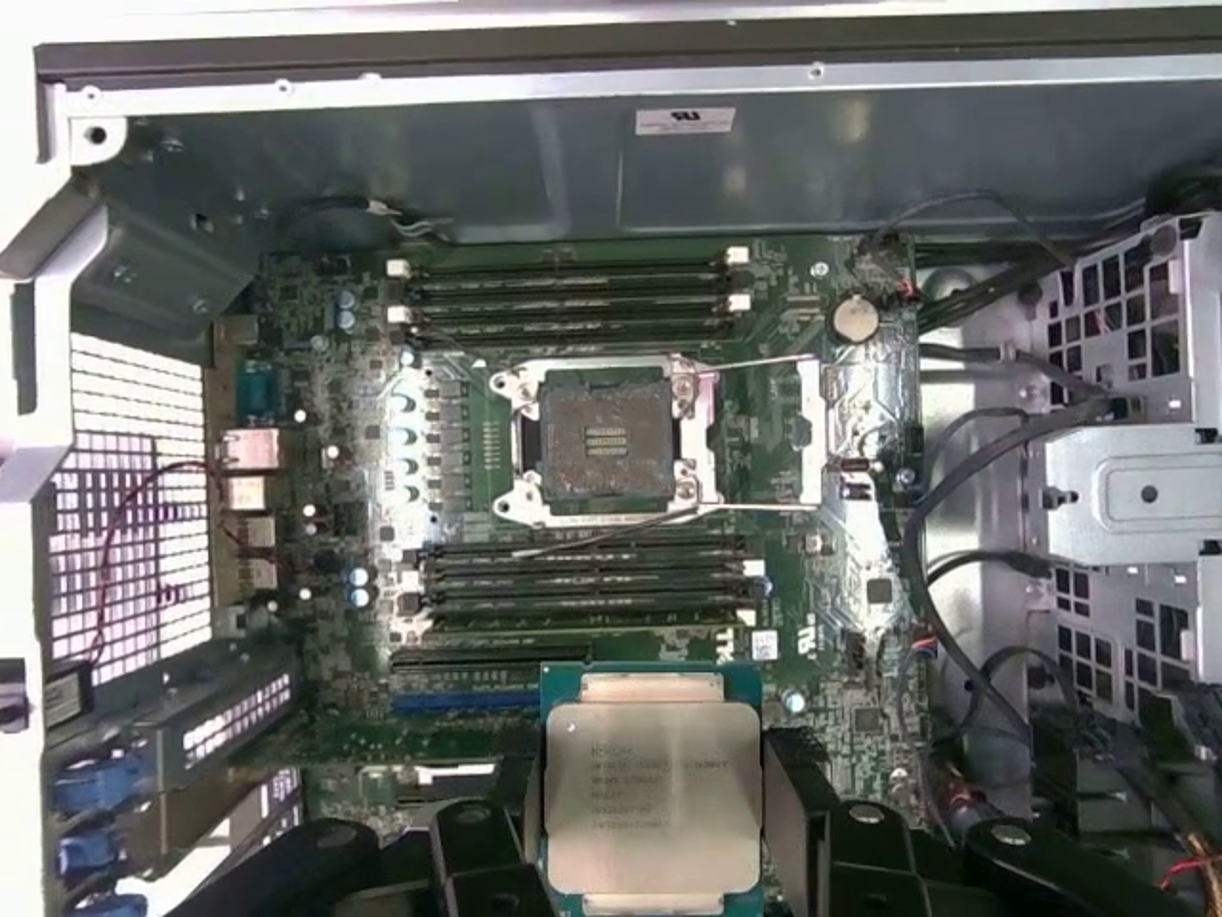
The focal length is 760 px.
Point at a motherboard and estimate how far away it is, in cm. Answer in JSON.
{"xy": [516, 459], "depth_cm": 34.0}
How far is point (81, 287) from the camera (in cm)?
21.3
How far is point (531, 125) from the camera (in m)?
0.234
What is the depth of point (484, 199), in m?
0.298
